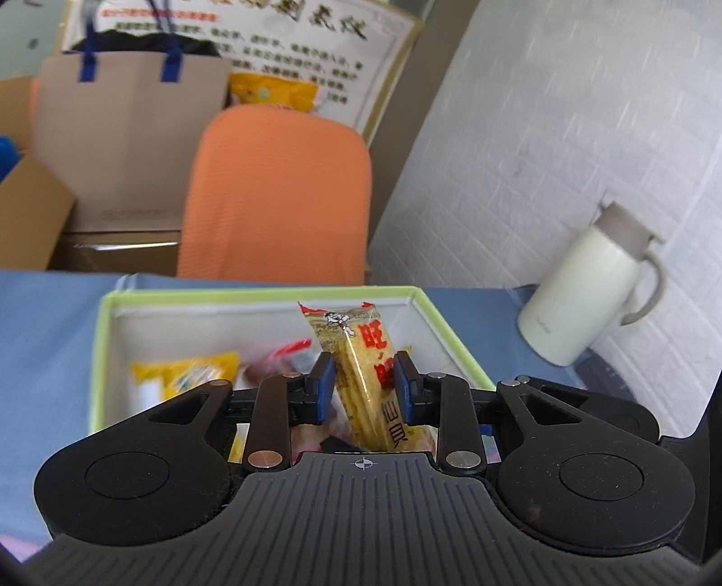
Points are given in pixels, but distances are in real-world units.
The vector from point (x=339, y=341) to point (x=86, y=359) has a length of 0.253 meters.
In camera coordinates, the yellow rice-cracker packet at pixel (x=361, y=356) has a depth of 0.136 meters.
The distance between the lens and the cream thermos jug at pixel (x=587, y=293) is 0.410 meters.
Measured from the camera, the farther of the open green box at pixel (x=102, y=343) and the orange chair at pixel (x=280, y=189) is the orange chair.
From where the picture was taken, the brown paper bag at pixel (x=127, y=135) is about 0.475 meters away.
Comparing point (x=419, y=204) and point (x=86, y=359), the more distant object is point (x=419, y=204).
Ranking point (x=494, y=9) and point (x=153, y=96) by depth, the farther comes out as point (x=494, y=9).
